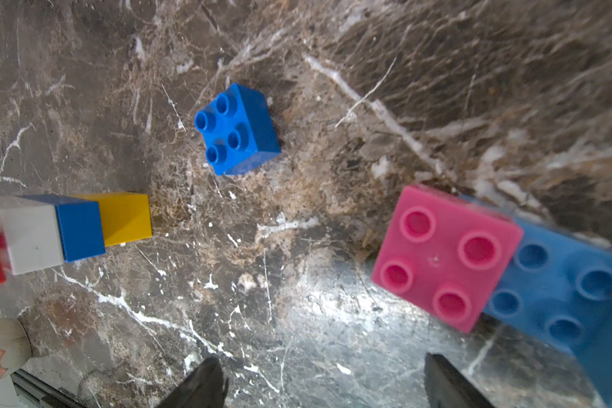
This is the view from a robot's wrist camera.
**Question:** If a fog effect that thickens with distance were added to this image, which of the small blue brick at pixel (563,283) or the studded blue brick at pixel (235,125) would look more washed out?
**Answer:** the studded blue brick

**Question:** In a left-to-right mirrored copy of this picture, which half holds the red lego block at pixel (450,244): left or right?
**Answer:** left

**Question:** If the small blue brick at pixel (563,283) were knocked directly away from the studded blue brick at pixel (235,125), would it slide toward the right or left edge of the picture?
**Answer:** right

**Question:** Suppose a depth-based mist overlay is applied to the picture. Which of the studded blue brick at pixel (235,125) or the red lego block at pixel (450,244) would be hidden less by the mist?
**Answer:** the red lego block

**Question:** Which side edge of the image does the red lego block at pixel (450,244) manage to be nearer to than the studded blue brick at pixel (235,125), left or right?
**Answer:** right

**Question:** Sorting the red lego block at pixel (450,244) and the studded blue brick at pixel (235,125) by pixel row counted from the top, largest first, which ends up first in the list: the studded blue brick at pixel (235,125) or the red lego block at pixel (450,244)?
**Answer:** the red lego block

